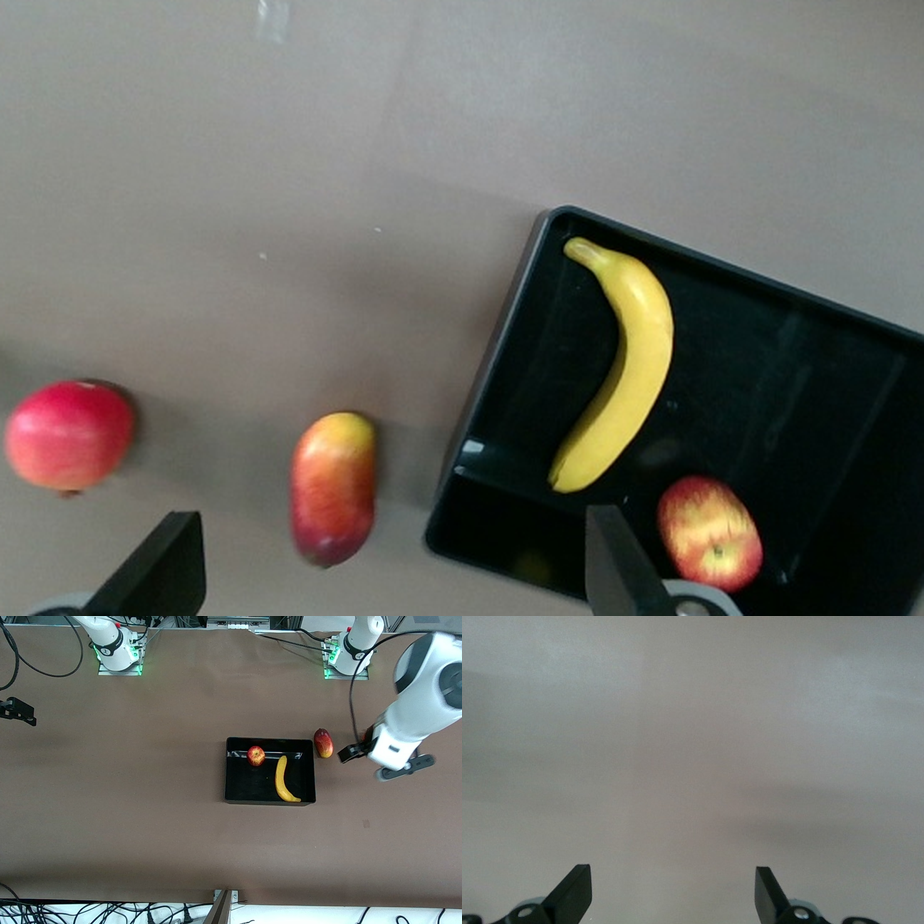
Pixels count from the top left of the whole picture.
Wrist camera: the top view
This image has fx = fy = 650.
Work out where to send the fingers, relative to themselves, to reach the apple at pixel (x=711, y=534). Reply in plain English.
20.0 cm to the right, 14.2 cm down and 27.7 cm forward.

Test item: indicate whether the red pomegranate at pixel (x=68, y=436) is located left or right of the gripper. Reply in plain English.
Left, I think.

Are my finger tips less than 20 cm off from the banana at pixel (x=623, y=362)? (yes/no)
no

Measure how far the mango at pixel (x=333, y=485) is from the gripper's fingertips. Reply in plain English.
The mango at pixel (x=333, y=485) is 32.3 cm away.

